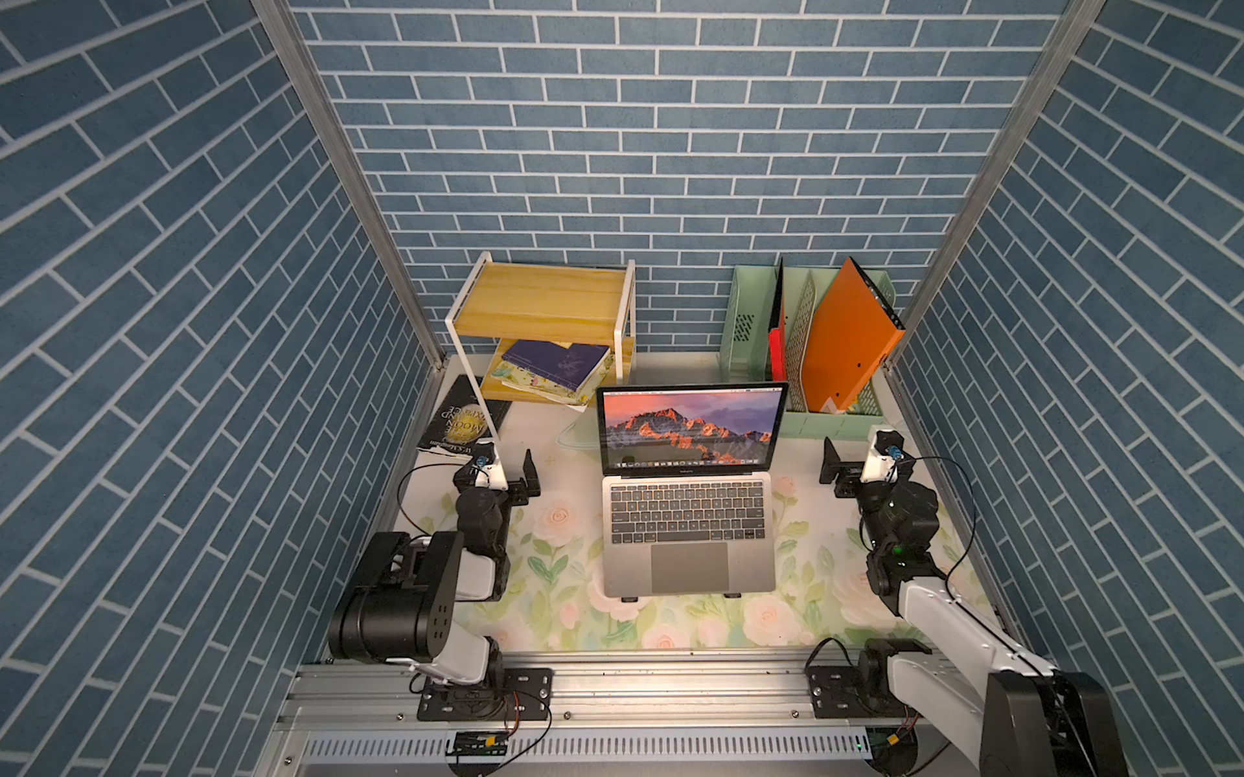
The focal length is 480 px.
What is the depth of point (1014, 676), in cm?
44.1
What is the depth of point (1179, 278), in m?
0.59
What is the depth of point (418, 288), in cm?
111.3
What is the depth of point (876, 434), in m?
0.71
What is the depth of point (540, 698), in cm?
74.2
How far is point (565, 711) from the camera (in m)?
0.73
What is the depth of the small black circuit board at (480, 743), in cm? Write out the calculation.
True span ~ 8.2 cm
Edge pixels: (453, 743), (507, 743)
Span in the image = 507 - 453 = 54 px
Distance from the camera = focal length * true span / span in the image = 480 * 8.2 / 54 = 72.9 cm
